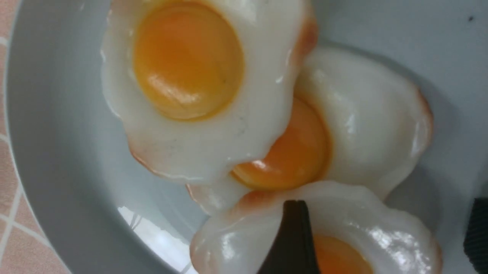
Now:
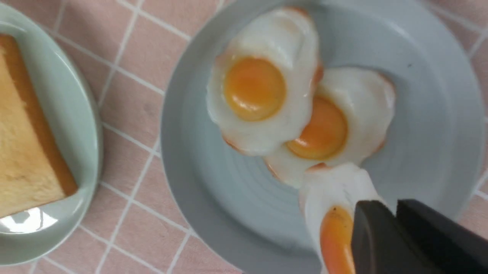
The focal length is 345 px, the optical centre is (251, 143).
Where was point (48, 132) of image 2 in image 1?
out of view
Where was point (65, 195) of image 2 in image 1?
out of view
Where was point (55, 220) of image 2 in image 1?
out of view
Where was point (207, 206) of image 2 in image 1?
[118, 247]
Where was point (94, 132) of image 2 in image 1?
out of view
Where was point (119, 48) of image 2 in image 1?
out of view
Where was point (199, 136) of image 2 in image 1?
[99, 136]
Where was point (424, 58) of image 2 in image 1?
out of view
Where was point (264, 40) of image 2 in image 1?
out of view
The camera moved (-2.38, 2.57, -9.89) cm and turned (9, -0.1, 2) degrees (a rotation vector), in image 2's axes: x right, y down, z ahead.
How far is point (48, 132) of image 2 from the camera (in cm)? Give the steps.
Match in image 1: out of view, so can't triangulate
Depth by eye: about 24.2 cm
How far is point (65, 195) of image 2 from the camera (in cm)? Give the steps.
Match in image 1: out of view, so can't triangulate
Depth by eye: about 23.8 cm
